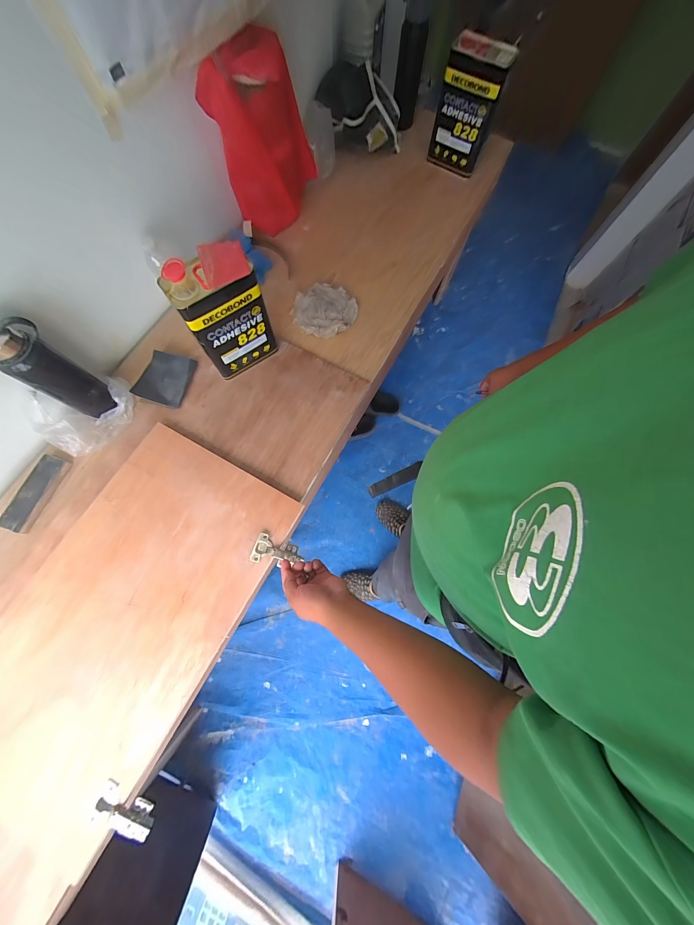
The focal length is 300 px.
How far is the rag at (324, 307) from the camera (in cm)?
83.7
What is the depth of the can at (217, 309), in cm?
66.7
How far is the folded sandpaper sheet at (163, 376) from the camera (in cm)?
75.3
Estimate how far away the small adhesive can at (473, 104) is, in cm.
87.7
